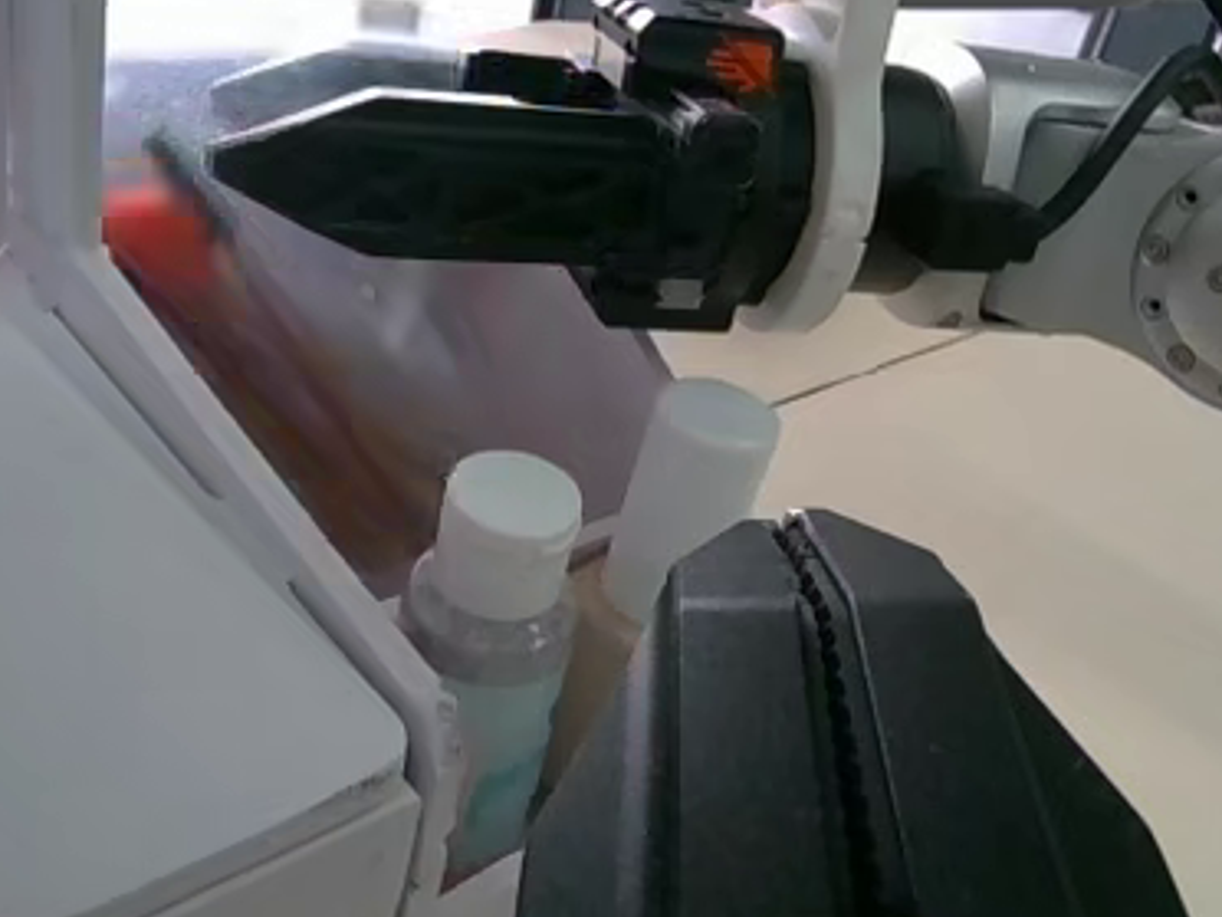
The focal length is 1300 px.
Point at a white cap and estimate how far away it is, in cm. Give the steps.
Position in the image: (510, 511)
Edge pixels: (489, 619), (524, 455)
Size in pixels = √((524 - 489)² + (619 - 455)²) = 168 px
Physical size ≈ 2.7 cm
Distance = focal length × physical size / size in pixels = 1300 × 2.7 / 168 = 20.9 cm
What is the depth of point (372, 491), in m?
0.265
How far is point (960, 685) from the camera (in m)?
0.071
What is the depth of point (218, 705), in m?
0.152
